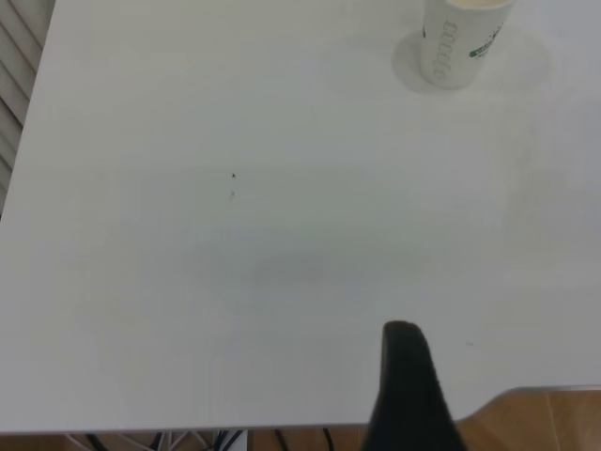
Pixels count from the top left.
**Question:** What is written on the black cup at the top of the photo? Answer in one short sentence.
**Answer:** The cup is white, not black, and the dark markings on it are too unclear to read.

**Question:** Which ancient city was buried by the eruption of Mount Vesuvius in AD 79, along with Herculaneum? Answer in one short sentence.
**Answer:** Pompeii was buried by the eruption.

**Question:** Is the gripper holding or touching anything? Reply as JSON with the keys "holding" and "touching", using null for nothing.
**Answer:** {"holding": null, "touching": null}

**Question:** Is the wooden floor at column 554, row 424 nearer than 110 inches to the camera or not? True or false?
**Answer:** True.

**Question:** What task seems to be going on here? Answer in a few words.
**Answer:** Possibly reaching for a paper cup

